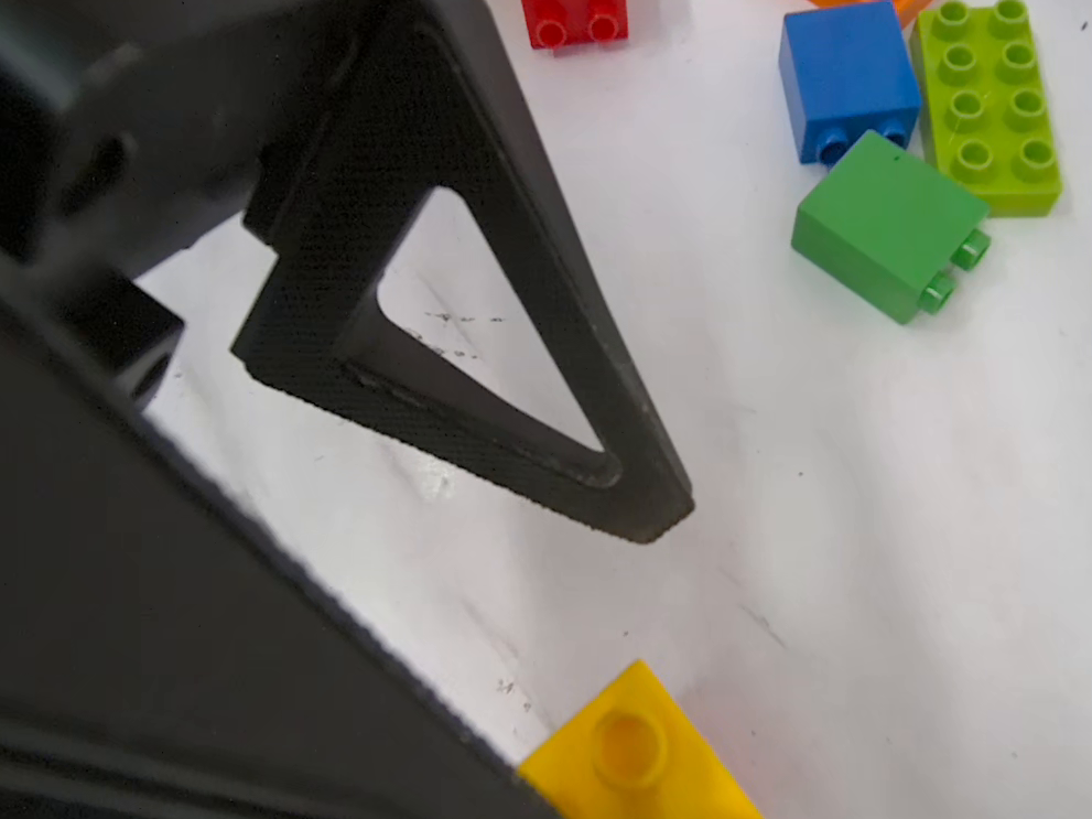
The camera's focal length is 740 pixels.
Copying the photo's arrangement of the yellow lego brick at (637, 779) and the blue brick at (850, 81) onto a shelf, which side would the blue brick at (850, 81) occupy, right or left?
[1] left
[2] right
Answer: 2
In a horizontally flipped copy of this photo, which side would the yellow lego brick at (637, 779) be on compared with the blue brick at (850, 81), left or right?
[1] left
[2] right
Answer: 2
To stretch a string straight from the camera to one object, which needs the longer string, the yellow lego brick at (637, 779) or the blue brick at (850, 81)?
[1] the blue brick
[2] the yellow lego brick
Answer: 1
